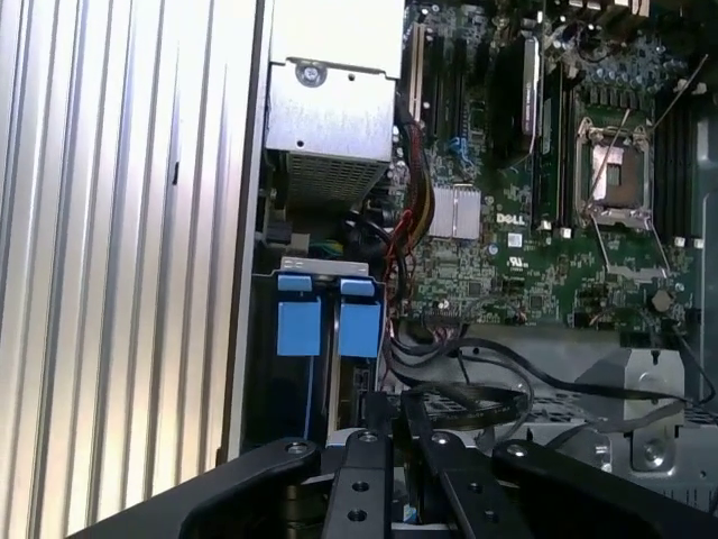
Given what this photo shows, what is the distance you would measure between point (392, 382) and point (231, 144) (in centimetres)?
23.9

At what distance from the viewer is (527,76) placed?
32.0 centimetres

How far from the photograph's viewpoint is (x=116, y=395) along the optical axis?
0.338 meters

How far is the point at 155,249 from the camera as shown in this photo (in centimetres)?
35.3

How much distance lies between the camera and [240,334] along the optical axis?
200mm

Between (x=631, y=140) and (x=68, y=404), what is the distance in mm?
527

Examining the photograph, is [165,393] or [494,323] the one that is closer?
[165,393]

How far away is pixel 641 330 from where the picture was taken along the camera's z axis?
15.82 inches

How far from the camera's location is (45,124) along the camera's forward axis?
1.118 feet

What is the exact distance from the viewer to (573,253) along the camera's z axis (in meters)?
0.397

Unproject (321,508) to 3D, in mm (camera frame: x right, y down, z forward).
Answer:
(-8, 50, 96)

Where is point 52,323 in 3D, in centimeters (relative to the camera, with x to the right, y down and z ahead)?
(-23.1, 3.7, 33.2)

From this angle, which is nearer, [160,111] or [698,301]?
[160,111]

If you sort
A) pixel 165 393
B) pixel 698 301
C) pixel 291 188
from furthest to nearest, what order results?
pixel 698 301 → pixel 165 393 → pixel 291 188

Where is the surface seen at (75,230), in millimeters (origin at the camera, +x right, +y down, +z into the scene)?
(-218, -35, 340)

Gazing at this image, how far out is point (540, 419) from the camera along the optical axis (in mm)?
306

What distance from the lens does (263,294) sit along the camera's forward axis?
0.222 meters

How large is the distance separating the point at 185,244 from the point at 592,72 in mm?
391

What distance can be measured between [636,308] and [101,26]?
0.517m

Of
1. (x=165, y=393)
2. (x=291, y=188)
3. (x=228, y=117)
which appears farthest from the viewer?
(x=228, y=117)

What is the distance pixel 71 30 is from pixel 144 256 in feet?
0.620

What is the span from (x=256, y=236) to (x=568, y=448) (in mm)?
227

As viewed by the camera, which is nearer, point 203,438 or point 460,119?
point 203,438
